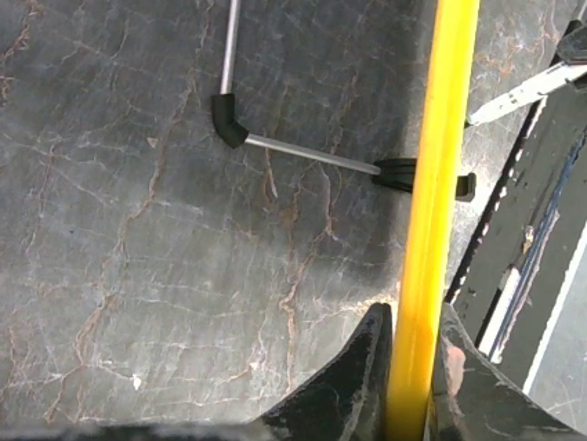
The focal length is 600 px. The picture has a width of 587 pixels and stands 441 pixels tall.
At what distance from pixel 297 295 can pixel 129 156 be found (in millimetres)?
110

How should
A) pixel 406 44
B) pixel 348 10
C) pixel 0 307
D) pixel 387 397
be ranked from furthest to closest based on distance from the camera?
pixel 406 44 → pixel 348 10 → pixel 0 307 → pixel 387 397

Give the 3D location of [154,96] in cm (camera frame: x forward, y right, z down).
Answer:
(28.0, -5.9, -5.4)

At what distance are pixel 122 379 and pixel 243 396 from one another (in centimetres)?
6.2

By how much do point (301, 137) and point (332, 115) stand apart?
2.4cm

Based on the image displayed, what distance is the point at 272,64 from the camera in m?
0.310

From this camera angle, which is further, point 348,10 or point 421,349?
point 348,10

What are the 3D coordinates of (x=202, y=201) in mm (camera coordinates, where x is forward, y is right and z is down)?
(295, -41, -9)

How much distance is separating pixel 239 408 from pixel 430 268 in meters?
0.239

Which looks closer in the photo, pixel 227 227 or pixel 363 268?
pixel 227 227

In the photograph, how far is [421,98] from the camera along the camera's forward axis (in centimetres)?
37.0

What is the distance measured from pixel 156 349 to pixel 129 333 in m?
0.015

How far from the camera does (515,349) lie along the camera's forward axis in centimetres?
43.7

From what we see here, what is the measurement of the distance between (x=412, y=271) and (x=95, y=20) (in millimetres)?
215

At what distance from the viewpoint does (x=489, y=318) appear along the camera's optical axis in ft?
1.380

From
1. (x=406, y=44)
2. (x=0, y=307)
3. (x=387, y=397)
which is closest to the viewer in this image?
(x=387, y=397)

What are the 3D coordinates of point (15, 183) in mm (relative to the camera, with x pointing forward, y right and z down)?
(253, -103, -14)

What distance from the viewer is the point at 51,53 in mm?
257

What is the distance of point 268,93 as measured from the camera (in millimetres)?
310

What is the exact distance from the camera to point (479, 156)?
402 millimetres

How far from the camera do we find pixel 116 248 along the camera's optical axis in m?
0.274

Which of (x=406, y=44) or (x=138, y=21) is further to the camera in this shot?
(x=406, y=44)

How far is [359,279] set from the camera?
1.146 ft
